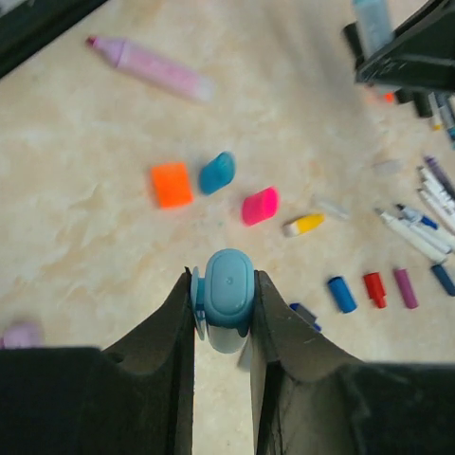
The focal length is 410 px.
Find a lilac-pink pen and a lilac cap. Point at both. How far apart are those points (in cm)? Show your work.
Lilac-pink pen: pixel (132, 59), depth ≈ 30.6 cm
Lilac cap: pixel (399, 272), depth ≈ 41.6 cm
Difference across the image ≈ 30.1 cm
Depth difference = 41.6 - 30.6 = 11.0 cm
Distance = sqrt(difference across the image^2 + depth difference^2) = sqrt(30.1^2 + 11.0^2) = 32.0 cm
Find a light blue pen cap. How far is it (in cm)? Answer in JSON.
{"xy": [215, 177], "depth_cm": 30.8}
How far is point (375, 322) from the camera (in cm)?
39.4
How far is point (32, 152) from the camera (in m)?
0.269
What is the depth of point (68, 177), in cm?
27.7
